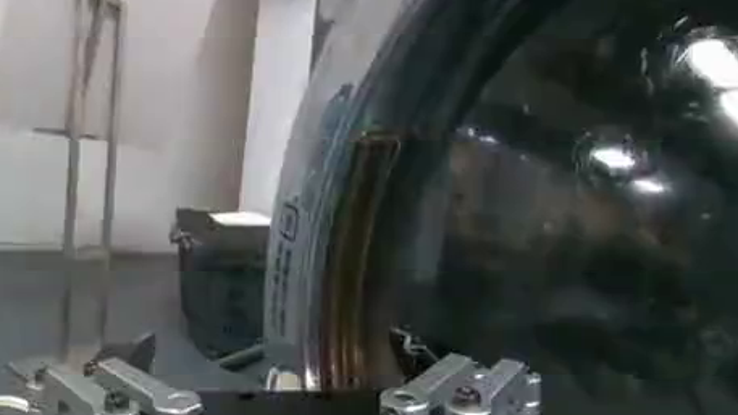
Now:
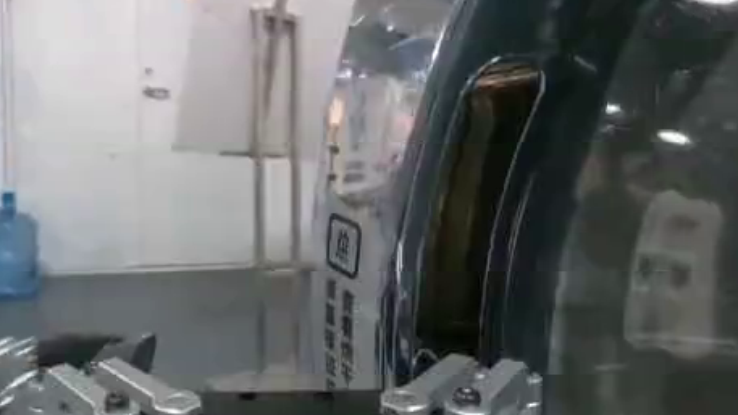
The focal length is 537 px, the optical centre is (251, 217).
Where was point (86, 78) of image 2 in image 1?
out of view
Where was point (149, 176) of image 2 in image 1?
out of view
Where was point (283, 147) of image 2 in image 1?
[101, 130]
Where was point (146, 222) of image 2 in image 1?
out of view
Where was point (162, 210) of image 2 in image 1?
out of view
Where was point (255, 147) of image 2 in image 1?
[71, 127]
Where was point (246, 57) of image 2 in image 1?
[67, 34]
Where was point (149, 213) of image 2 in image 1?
out of view
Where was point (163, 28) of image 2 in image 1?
out of view
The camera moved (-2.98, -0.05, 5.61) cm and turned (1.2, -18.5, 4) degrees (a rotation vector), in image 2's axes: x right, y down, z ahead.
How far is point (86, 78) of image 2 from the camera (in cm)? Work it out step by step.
Match in image 1: out of view, so can't triangulate
Depth by eye: about 300.0 cm
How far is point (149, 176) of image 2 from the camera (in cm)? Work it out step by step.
Match in image 1: out of view, so can't triangulate
Depth by eye: about 308.3 cm
